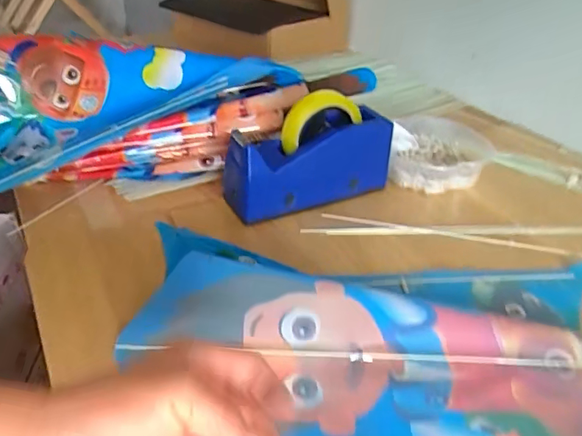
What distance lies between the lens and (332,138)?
0.535m

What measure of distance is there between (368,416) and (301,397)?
53mm

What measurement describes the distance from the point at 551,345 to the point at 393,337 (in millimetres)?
131

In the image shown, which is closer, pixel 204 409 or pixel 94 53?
pixel 204 409

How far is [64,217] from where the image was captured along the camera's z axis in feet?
1.855

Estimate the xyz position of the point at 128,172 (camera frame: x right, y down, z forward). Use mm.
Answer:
(-213, -60, 630)

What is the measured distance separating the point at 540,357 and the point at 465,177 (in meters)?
0.282

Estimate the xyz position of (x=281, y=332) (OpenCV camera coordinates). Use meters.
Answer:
(-0.008, 0.097, 0.408)

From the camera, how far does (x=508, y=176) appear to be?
0.664 metres

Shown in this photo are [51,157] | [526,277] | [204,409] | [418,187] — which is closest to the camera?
[204,409]

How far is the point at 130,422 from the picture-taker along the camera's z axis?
209 millimetres

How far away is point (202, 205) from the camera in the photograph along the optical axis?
0.601 meters

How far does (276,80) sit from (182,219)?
25.3cm

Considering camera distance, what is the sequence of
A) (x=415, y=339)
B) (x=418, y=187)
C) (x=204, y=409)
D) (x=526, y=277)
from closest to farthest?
(x=204, y=409), (x=415, y=339), (x=526, y=277), (x=418, y=187)

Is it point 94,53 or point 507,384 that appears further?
point 94,53

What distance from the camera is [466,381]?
381 millimetres

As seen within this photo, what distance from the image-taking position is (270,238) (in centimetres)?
55.2

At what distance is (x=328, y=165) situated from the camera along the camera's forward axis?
1.833 feet

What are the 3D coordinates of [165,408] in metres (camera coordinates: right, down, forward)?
(-0.056, 0.085, 0.214)

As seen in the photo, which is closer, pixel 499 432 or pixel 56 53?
pixel 499 432

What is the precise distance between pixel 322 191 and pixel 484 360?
0.863ft

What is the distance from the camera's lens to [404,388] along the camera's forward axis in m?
0.376

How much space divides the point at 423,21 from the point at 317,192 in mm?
563
